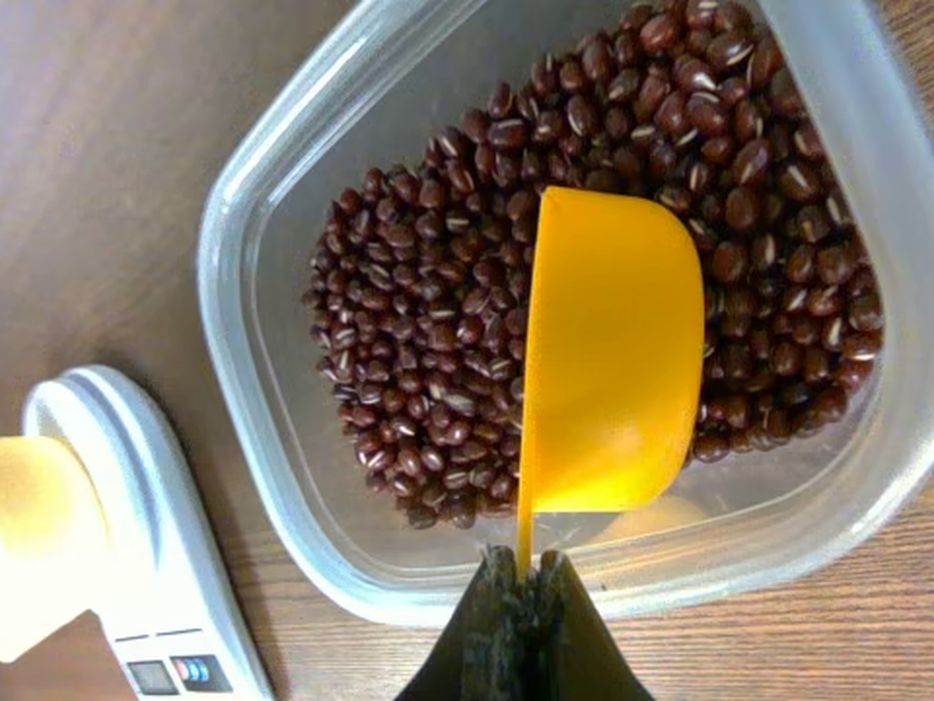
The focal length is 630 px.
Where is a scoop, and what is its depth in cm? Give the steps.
Pixel: (615, 310)
Edges: (603, 511), (625, 198)
Size in the image = √((625 - 603)² + (511 - 198)²) = 314 px
Actual size ≈ 5.5 cm
Distance from the camera = focal length × actual size / size in the image = 630 × 5.5 / 314 = 11.0 cm
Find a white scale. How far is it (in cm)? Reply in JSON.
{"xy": [176, 629], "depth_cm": 34.7}
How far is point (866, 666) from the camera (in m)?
0.158
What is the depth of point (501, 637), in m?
0.067
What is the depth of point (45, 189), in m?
0.403
